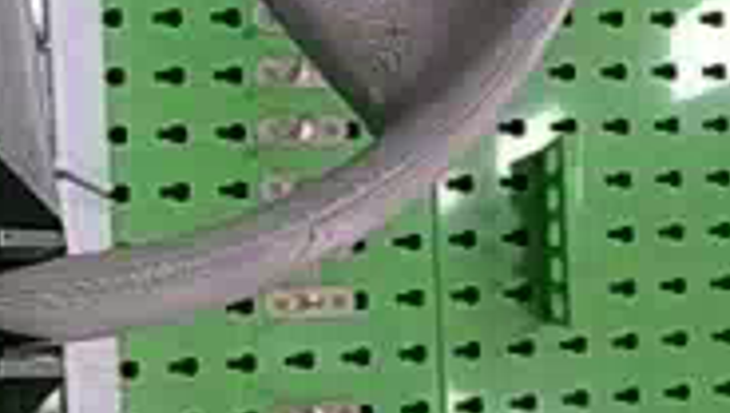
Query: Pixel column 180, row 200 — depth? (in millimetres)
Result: It's about 757 millimetres away.
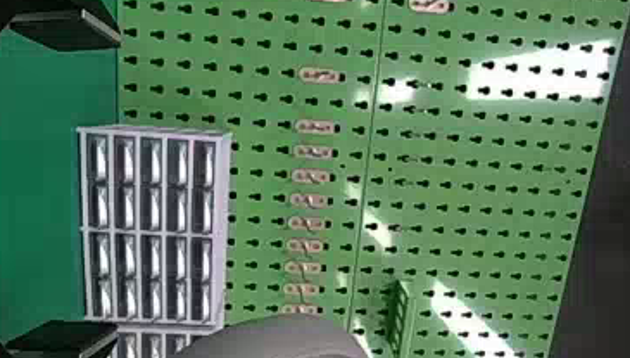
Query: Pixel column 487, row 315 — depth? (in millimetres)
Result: It's about 880 millimetres away.
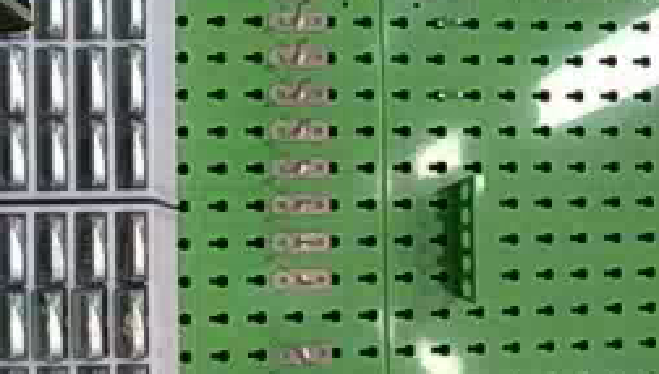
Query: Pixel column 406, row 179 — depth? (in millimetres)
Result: It's about 780 millimetres away.
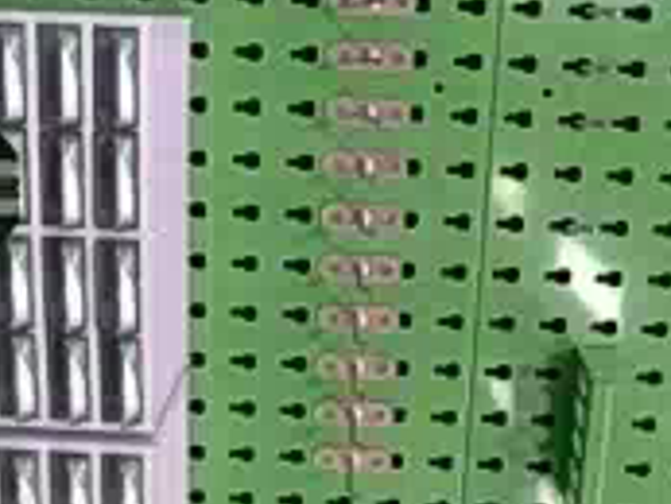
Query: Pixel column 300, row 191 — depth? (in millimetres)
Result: It's about 785 millimetres away.
